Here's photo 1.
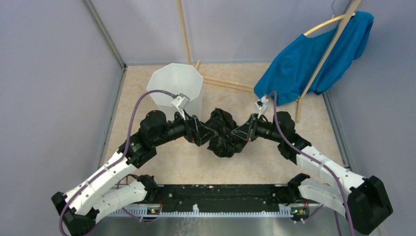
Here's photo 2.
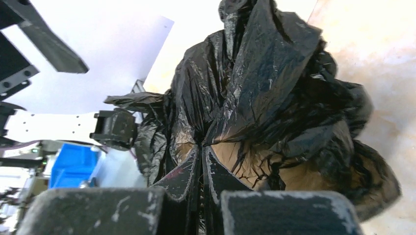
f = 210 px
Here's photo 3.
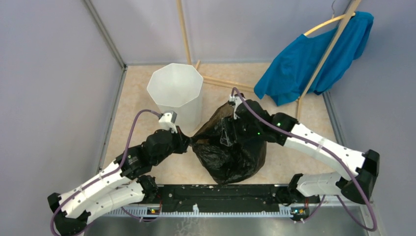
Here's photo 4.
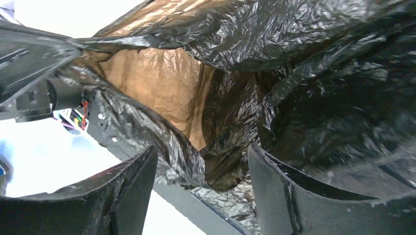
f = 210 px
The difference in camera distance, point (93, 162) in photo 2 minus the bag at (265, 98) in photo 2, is 751 mm.
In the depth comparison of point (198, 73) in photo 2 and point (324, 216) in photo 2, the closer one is point (324, 216) in photo 2.
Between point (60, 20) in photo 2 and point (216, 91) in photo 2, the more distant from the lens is point (60, 20) in photo 2.
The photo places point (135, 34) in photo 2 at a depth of 688 mm.
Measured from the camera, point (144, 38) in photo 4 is 169 mm away.
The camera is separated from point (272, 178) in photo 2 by 165 mm.
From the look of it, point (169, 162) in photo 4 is 195 mm from the camera.
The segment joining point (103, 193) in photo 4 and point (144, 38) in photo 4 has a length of 135 mm.
